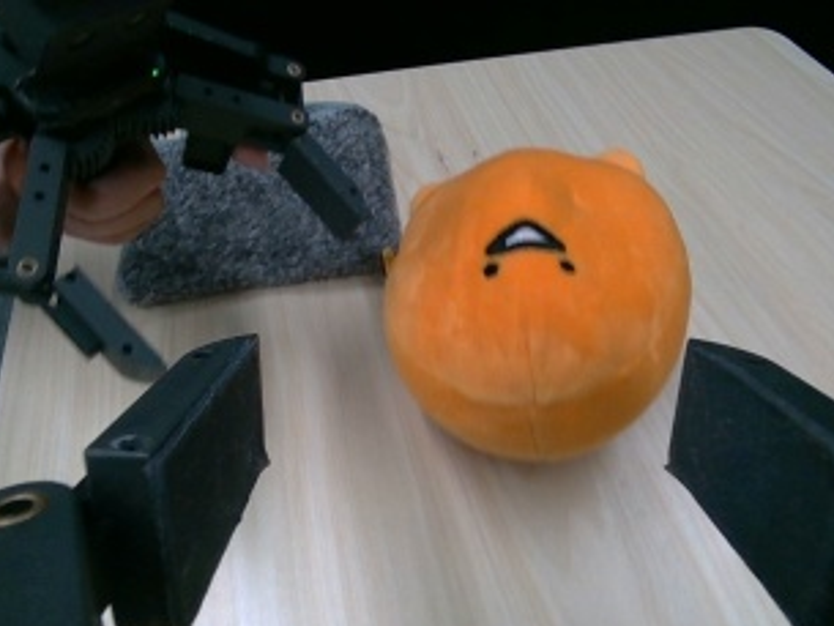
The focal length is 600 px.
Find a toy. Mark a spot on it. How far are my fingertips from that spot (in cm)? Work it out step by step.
Where the fingertips would meet: pixel (456, 362), depth ≈ 11.2 cm
Toy: pixel (540, 304), depth ≈ 19.3 cm
Ahead = object depth − fingertip depth = 19.3 − 11.2 = 8.1 cm
Right of the fingertips ≈ 3.3 cm
Down from the fingertips ≈ -1.4 cm
Total distance = √(ahead² + right² + down²) = √(8.1² + 3.3² + (-1.4)²) = 8.9 cm
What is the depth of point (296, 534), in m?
0.25
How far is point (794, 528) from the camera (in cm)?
7.3
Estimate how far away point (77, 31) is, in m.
0.17
